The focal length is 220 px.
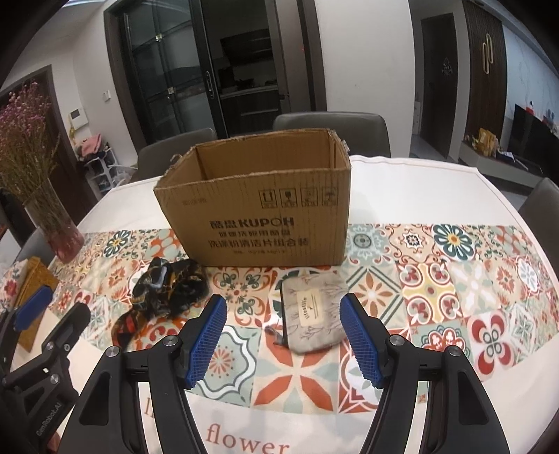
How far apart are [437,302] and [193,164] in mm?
427

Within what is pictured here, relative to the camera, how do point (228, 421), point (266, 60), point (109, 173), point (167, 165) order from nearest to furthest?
point (228, 421) < point (167, 165) < point (109, 173) < point (266, 60)

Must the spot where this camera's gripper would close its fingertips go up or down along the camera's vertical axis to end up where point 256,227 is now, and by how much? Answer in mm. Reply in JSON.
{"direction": "up", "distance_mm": 52}

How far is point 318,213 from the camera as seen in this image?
0.759ft

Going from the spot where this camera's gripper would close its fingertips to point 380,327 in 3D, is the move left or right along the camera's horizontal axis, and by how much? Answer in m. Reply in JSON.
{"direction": "right", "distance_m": 0.042}

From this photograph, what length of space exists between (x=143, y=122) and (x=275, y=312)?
1.932m

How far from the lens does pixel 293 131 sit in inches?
11.85

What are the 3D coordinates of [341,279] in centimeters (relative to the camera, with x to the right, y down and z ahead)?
(7.2, 4.8, 25.5)

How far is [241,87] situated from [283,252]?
3.527 m

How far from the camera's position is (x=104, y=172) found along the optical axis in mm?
1346

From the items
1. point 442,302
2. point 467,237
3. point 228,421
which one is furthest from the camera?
point 467,237

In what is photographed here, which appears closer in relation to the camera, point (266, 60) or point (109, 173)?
point (109, 173)

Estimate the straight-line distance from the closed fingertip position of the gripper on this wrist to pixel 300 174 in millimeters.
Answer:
122

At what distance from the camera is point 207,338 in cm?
8.7

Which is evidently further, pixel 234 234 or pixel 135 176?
pixel 135 176

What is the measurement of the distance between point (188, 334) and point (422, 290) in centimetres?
28.7

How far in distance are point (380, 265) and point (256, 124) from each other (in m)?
3.351

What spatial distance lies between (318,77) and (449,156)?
2.196 m

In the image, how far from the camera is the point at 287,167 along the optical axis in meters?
0.345

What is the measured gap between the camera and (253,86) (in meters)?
2.744

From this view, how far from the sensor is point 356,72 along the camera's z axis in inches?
36.83

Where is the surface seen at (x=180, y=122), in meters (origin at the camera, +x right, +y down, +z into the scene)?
(-0.806, -0.934, 1.371)

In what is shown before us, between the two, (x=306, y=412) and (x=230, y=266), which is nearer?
(x=306, y=412)

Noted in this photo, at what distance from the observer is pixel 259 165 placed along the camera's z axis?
1.136 feet

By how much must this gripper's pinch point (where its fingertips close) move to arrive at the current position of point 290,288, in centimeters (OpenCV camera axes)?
(0.9, 2.4, 14.2)

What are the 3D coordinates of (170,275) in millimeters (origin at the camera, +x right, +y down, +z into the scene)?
(-148, 46, 253)

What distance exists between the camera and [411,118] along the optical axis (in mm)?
1066
